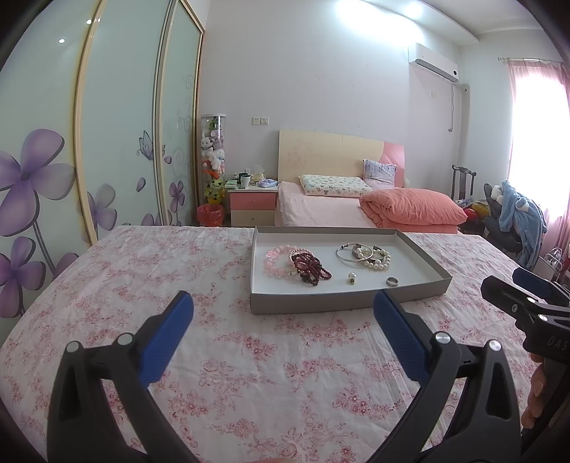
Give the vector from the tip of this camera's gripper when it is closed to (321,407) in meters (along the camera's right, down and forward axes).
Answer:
(0.035, 0.126, 0.020)

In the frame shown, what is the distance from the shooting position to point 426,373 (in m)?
0.051

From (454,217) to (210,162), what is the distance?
2141 millimetres

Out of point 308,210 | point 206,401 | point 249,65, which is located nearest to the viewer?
point 206,401

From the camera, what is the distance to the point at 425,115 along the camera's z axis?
2.083m

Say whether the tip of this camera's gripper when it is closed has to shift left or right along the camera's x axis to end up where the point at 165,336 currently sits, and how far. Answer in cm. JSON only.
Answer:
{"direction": "left", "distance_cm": 4.7}

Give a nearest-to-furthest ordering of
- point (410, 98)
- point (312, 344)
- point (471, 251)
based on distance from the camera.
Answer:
point (312, 344)
point (471, 251)
point (410, 98)

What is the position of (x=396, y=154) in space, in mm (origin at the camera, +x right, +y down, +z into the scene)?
(1321, -912, 2213)

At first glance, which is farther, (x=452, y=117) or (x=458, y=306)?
(x=452, y=117)

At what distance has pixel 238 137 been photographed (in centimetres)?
210.0

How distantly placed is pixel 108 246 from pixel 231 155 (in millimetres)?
1983

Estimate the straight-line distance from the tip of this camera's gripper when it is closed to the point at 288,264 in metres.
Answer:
0.241

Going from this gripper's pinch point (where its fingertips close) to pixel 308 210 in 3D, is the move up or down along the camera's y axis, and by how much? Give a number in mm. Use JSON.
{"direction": "up", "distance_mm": 193}

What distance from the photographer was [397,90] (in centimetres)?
195.3

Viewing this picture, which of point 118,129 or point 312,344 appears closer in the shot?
point 312,344

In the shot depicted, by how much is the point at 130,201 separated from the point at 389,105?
2.696 meters

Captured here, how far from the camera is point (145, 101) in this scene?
3.270ft

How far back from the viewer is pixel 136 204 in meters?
1.109

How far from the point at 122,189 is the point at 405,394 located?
1.346m

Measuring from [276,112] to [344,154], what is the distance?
83.9 cm

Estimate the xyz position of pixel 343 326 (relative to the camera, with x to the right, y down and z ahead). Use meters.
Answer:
(0.074, 0.118, 0.251)

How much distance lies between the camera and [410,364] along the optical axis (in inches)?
2.47

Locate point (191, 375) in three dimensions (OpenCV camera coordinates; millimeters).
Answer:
(-93, 144, 171)

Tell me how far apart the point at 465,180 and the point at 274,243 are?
2.827 m

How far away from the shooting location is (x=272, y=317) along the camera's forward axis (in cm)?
26.3

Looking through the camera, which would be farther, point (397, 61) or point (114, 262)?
point (397, 61)

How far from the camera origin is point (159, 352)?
0.211 feet
